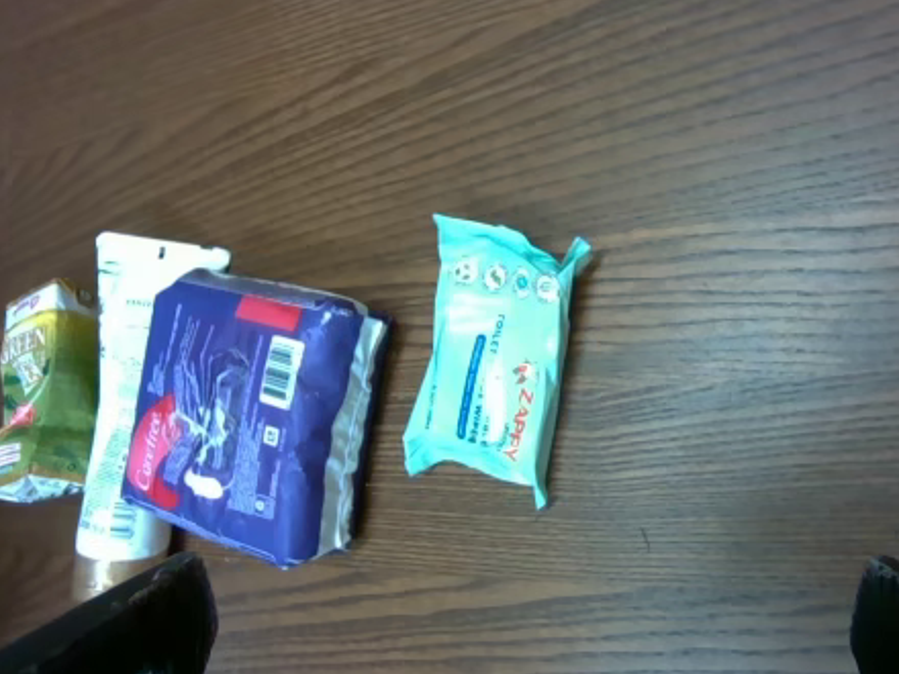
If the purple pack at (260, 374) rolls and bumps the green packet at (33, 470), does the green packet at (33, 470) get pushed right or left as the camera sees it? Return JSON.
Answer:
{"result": "left"}
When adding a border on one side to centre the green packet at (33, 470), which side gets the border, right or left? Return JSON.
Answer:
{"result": "left"}
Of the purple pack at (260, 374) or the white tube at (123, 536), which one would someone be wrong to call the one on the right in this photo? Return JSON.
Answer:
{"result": "the white tube"}
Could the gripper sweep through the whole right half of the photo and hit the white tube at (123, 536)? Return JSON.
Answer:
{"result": "no"}
